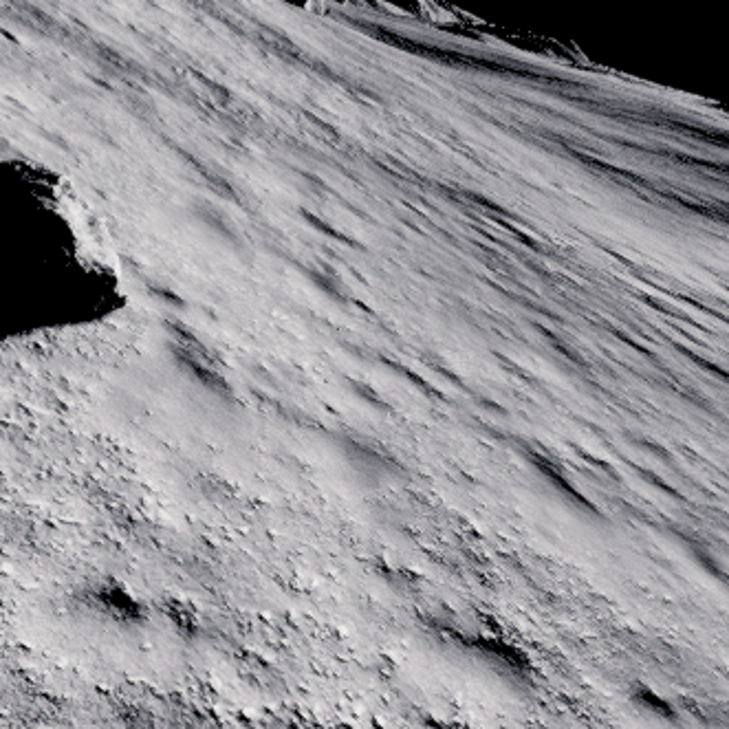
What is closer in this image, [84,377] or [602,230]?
[84,377]

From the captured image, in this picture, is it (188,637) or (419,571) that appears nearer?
(188,637)

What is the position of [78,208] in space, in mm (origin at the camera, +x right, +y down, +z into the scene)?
(-2812, -1522, 6984)

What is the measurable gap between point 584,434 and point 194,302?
5.29 meters

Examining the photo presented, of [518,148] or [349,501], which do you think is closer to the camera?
[349,501]

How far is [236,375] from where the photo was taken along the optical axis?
22.3ft

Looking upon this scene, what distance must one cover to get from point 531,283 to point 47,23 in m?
11.6

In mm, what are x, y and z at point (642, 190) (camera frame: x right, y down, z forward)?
(13909, -8655, 35858)

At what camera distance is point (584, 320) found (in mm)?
14124

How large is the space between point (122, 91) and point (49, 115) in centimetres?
333

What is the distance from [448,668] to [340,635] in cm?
82

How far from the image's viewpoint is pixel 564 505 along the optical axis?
24.5 ft

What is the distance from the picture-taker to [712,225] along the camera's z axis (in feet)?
110

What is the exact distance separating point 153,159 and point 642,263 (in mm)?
16172

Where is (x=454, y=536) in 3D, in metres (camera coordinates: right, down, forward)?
(0.80, 1.52, 6.15)

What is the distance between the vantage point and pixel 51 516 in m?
4.36

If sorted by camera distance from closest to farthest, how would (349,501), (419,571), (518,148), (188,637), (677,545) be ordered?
(188,637) < (419,571) < (349,501) < (677,545) < (518,148)

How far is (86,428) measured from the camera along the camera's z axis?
5192 millimetres

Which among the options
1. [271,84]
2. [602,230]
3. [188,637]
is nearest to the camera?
[188,637]

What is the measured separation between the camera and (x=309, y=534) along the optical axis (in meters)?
5.33

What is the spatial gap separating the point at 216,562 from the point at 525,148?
3337cm

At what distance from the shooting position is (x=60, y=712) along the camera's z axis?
3.38 m

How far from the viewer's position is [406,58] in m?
49.1
